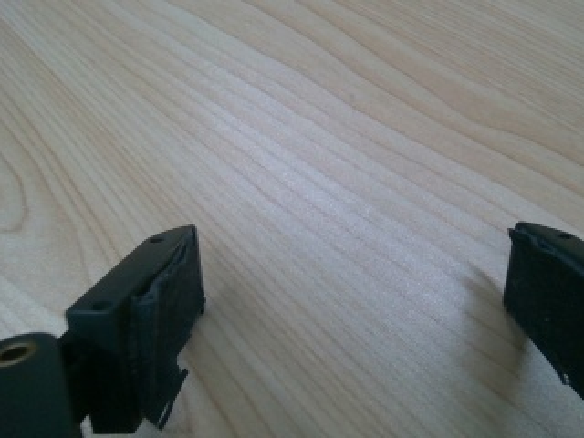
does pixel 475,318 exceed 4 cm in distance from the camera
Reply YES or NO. YES
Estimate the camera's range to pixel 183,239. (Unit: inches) 3.3 in or so.
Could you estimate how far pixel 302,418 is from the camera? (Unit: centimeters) It's about 9.3 cm away.
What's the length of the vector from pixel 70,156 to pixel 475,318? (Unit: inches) My estimate is 5.3 in.
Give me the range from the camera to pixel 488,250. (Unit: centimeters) I'd say 10.9 cm.
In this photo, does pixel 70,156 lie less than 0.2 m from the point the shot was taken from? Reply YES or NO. YES
